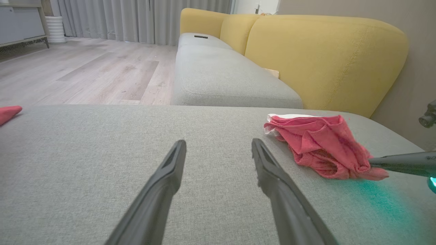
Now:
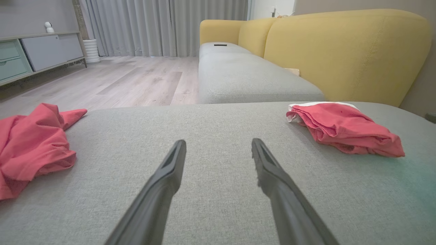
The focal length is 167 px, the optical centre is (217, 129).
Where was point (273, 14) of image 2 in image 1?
[257, 10]
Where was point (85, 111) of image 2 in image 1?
[19, 108]
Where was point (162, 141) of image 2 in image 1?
[108, 159]
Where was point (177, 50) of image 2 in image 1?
[156, 37]
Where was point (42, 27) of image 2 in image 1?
out of view
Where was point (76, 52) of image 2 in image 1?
[36, 30]
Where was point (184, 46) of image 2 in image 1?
[163, 33]
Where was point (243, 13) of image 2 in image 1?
[226, 6]
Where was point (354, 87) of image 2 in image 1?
[331, 95]
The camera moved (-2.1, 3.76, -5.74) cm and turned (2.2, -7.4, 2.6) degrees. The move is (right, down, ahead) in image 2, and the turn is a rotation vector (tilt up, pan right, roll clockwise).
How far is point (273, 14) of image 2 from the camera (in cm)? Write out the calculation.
Same point in image 1: (257, 10)
Lens distortion: small
With the camera's turn undone = (257, 10) rotated by (-2.2, 7.4, -2.6) degrees = (274, 13)
Disparity in x = 274 - 273 = 1 px, too small to triangulate
Depth by eye: about 211.1 cm
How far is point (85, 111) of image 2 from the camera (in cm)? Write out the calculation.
Same point in image 1: (19, 108)
Lens distortion: too large to triangulate
Depth by eye: about 43.7 cm
